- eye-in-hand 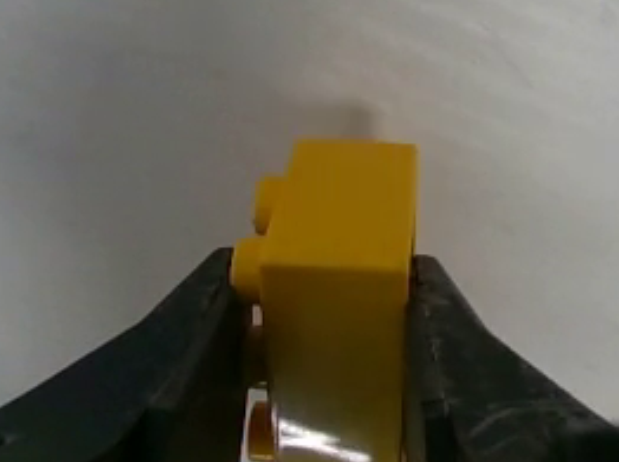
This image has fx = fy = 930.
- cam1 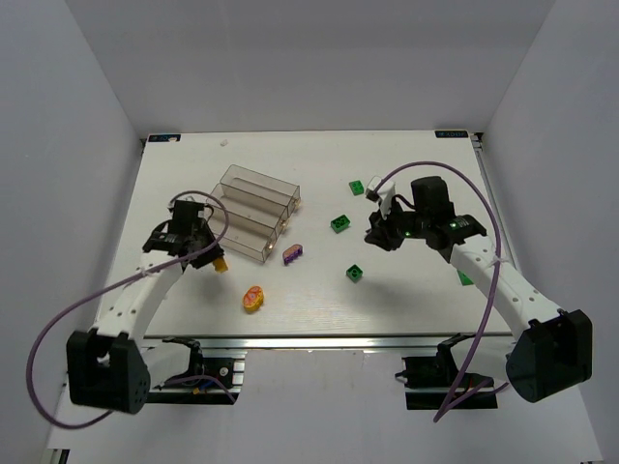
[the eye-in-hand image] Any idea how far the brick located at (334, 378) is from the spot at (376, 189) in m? 0.027 m
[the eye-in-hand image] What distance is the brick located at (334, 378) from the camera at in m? 0.131 m
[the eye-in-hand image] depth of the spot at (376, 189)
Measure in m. 0.134 m
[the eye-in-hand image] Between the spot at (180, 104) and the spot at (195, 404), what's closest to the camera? The spot at (195, 404)
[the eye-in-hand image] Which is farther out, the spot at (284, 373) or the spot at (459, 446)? The spot at (284, 373)
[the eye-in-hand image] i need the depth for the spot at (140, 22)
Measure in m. 0.151 m
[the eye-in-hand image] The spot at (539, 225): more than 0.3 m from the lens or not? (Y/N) N
